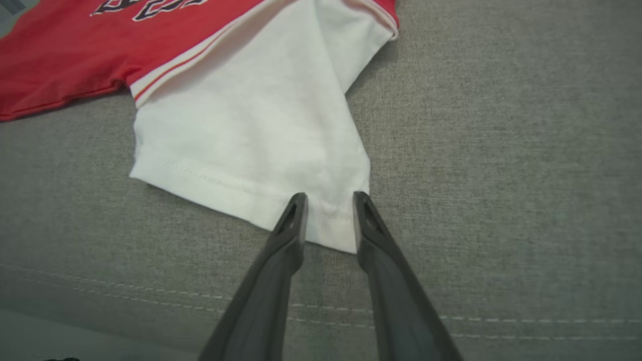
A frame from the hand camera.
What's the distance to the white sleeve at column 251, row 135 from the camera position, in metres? roughly 0.118 metres
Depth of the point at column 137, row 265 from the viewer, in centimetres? roughly 11.4 centimetres
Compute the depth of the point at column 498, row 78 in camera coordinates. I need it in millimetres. roughly 114 millimetres
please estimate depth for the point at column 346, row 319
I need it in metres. roughly 0.096 metres
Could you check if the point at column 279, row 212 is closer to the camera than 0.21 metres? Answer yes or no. yes
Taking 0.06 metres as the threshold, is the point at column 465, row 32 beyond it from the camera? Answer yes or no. yes
